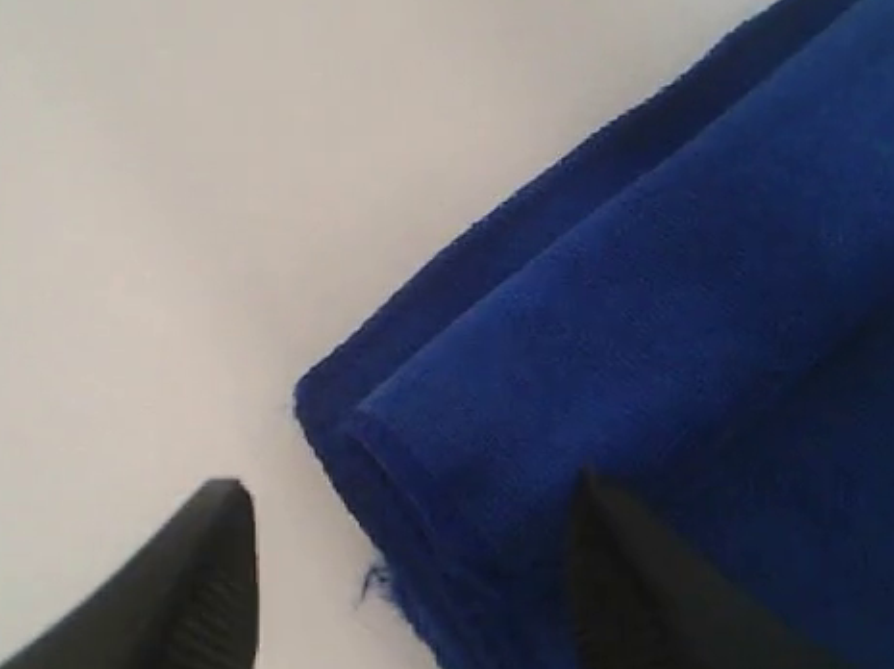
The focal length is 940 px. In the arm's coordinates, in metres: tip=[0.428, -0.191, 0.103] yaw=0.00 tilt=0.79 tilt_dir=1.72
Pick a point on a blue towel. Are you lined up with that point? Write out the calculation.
Blue towel: at (741, 308)
Where the gripper would land if lowered straight down: (465, 608)
Error right in the picture ≈ 0.059 m
Error up in the picture ≈ 0.055 m
Picture right, in the arm's axes = (cos(yaw), sin(yaw)) = (cos(0.00), sin(0.00)) = (1.000, 0.000)
Picture up, in the arm's axes = (-sin(yaw), cos(yaw)) = (0.000, 1.000)
Move = error right × picture right + error up × picture up = 0.059 × (1.000, 0.000) + 0.055 × (0.000, 1.000) = (0.059, 0.055) m
Target = tip + move = (0.428, -0.191) + (0.059, 0.055) = (0.487, -0.136) m
Distance to move = √(0.059² + 0.055²) = 0.081 m
Lined up (within 0.02 m)? 0.081 ≥ 0.02, so no
